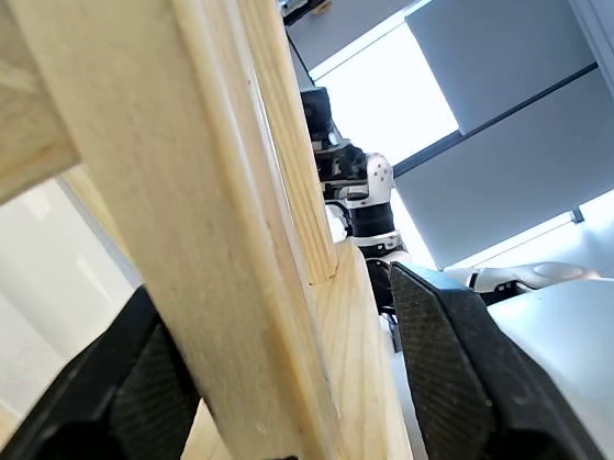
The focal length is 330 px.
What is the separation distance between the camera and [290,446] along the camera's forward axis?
0.07 m

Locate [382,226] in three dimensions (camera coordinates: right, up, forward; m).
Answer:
(0.090, 0.004, 0.393)

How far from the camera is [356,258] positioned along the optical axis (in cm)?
19.4

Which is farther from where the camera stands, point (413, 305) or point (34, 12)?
point (413, 305)

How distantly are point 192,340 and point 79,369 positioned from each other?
0.73 inches

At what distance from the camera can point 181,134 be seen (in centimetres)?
5.3

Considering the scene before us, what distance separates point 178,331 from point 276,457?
0.03 metres

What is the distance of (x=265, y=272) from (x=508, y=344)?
0.05 meters

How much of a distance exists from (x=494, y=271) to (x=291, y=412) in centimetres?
36.6

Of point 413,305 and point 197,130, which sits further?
point 413,305

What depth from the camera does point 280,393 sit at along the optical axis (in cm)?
6.2

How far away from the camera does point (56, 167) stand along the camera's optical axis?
62 mm

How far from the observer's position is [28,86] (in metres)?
0.06

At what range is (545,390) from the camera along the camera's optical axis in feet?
0.17

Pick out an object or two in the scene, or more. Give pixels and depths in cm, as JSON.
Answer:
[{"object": "leg", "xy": [185, 227], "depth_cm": 5.6}]

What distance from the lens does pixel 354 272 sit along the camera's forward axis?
7.07 inches

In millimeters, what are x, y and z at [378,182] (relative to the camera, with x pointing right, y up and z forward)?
(81, 53, 374)
